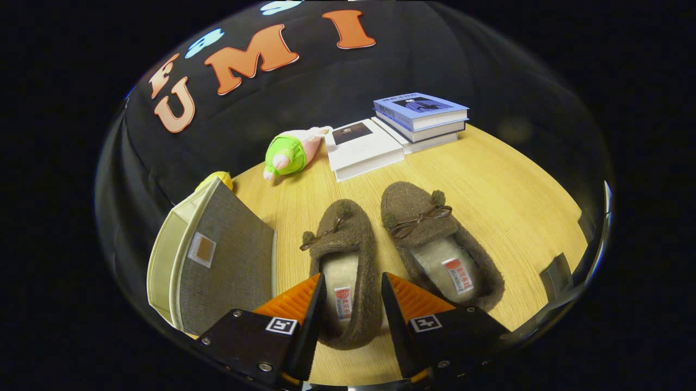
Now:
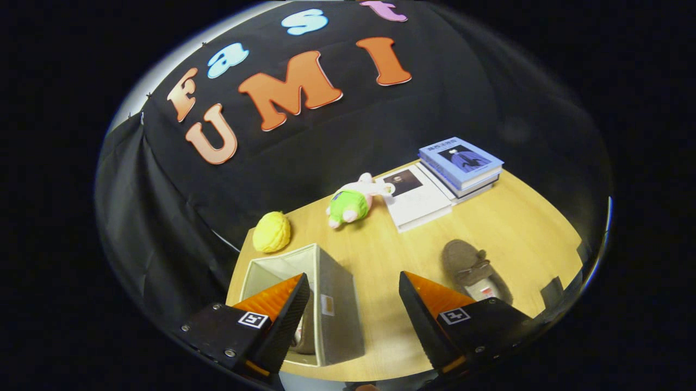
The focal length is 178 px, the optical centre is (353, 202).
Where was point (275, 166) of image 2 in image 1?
[228, 129]
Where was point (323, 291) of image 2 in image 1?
[203, 230]
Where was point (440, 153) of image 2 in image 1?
[395, 102]
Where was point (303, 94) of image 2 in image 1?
[260, 59]
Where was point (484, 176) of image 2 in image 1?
[443, 119]
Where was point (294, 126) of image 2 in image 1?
[249, 89]
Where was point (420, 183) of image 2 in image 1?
[369, 132]
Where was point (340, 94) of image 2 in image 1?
[296, 57]
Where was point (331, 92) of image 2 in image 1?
[287, 55]
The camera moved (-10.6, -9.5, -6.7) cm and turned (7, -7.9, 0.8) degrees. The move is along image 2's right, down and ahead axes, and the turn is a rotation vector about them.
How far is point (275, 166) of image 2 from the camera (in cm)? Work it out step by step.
Match in image 1: (228, 129)
Lens distortion: too large to triangulate
Depth: about 73.3 cm
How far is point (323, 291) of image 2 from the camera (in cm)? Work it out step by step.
Match in image 1: (203, 230)
Lens distortion: too large to triangulate
Depth: about 23.3 cm
